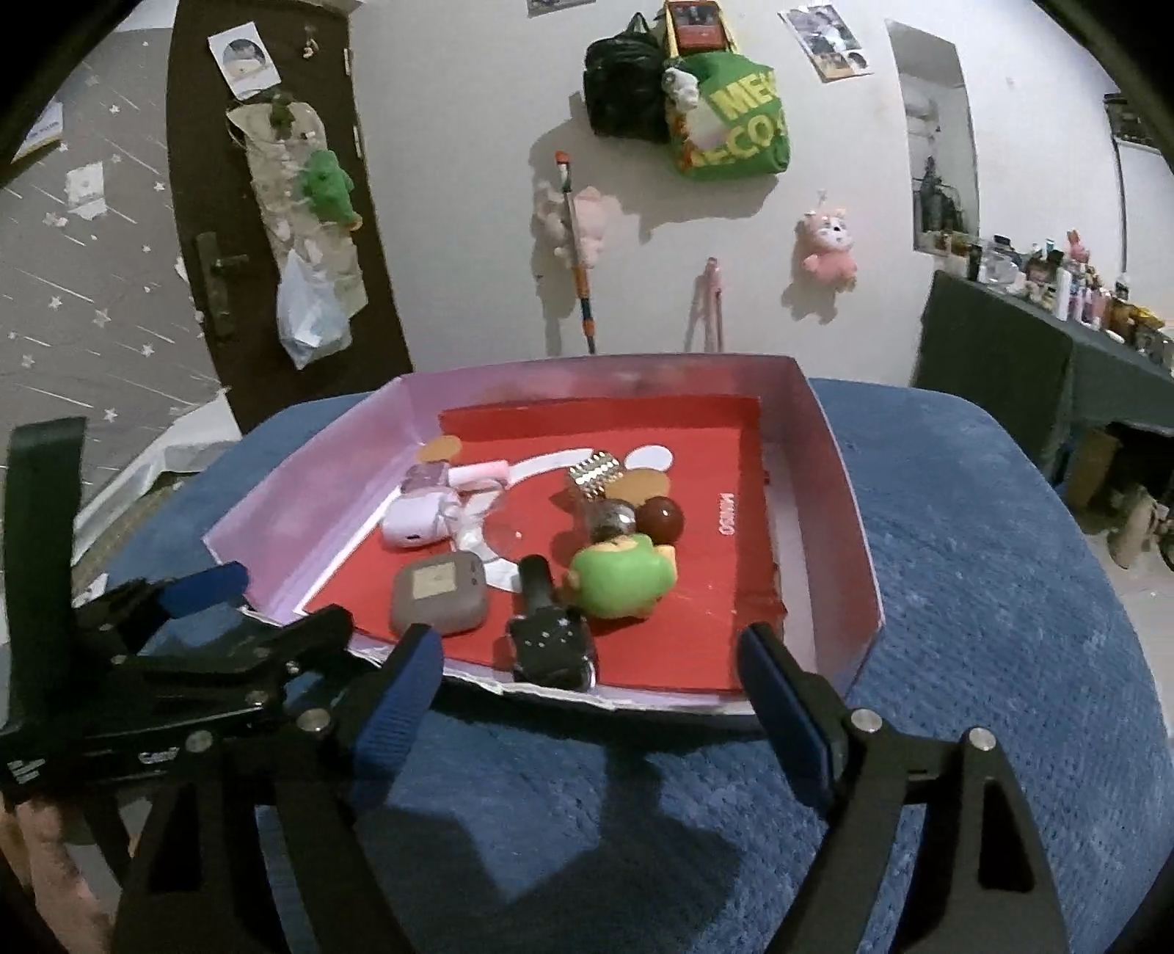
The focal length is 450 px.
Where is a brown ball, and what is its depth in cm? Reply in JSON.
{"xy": [658, 518], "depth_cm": 22.0}
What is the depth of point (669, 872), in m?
0.111
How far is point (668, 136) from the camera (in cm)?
89.1
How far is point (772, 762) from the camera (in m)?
0.136
